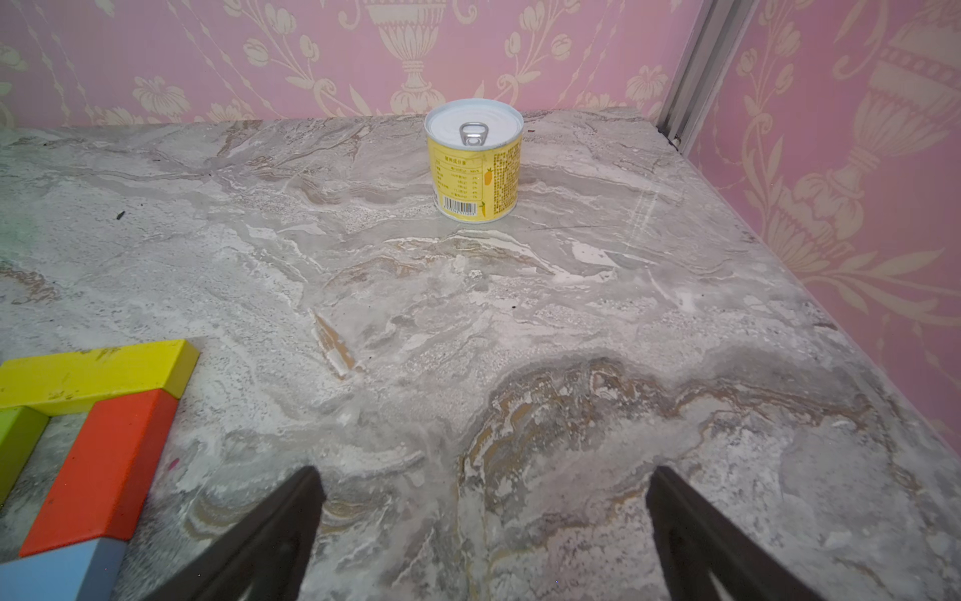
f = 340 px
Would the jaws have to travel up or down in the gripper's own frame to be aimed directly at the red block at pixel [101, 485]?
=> down
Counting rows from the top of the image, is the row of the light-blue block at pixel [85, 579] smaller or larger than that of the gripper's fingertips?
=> larger
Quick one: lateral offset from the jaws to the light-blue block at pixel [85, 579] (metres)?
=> 0.144 metres left
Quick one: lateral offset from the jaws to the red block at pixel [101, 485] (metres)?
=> 0.159 metres left
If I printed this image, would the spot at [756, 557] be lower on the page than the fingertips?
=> yes
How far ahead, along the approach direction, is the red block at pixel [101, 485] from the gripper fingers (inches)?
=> around 1.1 inches
